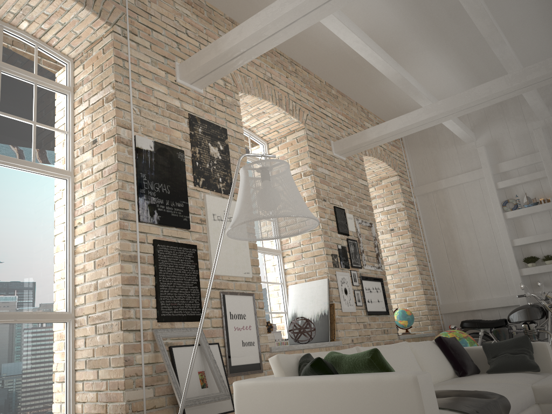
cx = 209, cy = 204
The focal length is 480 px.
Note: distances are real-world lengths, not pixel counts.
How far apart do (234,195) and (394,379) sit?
3049 millimetres

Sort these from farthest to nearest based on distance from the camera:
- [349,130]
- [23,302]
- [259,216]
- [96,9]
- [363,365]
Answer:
1. [349,130]
2. [96,9]
3. [23,302]
4. [363,365]
5. [259,216]

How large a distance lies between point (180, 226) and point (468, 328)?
6077mm

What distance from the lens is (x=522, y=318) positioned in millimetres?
7409

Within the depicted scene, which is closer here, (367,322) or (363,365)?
(363,365)

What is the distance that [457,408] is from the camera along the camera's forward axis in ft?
8.24

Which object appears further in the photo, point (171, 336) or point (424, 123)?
point (424, 123)

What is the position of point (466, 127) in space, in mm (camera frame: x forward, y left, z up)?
(8409, -4484, 1348)

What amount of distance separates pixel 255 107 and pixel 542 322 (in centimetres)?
583

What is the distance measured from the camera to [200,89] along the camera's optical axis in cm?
505

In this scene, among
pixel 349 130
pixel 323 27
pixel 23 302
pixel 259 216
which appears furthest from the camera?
pixel 349 130

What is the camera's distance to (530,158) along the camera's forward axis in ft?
26.5

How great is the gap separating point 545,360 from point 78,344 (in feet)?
13.4

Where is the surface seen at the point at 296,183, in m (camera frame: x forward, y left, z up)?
(6.59, -1.19, 0.30)

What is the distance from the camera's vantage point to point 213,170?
16.0 feet

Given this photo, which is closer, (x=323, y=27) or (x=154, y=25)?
(x=154, y=25)

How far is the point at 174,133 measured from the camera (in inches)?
180

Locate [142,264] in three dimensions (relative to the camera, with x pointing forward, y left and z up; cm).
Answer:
(388, 55, -49)

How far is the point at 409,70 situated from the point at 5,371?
22.8 ft

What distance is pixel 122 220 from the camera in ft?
12.6

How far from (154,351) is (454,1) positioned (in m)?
5.58

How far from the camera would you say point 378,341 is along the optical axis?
6.55 metres

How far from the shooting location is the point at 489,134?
8624 mm
